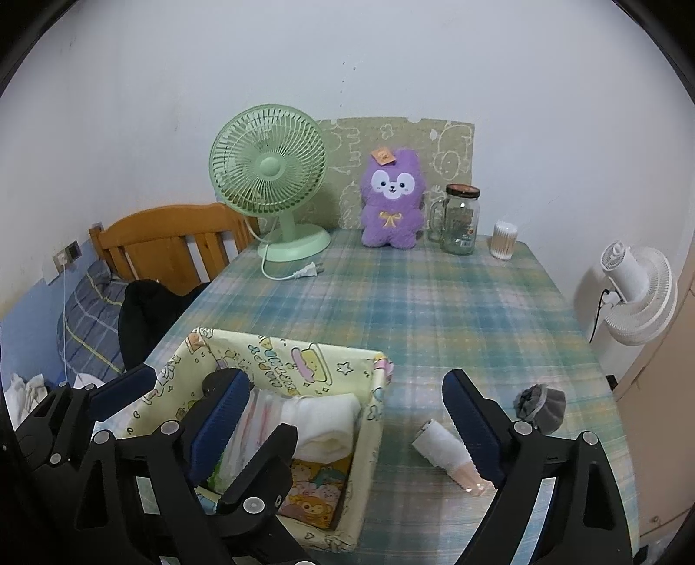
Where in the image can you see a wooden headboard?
(170, 244)

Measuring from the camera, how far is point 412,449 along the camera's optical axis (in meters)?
0.229

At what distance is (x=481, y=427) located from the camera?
7.4 centimetres

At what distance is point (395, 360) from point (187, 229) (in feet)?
2.428

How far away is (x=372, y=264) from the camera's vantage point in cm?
51.4

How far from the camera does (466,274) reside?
0.466 metres

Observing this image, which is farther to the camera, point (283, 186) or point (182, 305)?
point (182, 305)

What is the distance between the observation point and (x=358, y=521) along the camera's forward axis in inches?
4.38

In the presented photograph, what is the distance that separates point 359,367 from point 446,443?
114mm

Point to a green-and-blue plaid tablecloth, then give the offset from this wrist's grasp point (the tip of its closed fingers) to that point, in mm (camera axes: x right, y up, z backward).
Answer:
[435, 296], offset (146, 42, -294)

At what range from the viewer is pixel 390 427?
25.2 cm

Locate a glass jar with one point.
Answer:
[461,220]

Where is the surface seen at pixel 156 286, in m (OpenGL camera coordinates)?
(-0.626, 0.044, -0.726)

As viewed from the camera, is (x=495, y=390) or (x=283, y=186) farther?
(x=283, y=186)

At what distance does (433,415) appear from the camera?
0.841ft

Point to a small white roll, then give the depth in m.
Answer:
[441, 448], 0.210 m

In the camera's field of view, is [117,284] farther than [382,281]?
Yes

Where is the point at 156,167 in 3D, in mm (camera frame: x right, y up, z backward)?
(-608, 425, -621)

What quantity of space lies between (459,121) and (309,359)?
57.6 centimetres

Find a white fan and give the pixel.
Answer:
(639, 296)

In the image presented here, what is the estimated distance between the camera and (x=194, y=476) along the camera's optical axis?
0.057 meters

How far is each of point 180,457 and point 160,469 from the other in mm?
10

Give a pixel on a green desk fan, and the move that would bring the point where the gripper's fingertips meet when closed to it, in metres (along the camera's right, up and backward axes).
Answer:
(269, 174), offset (-0.128, 0.247, -0.275)
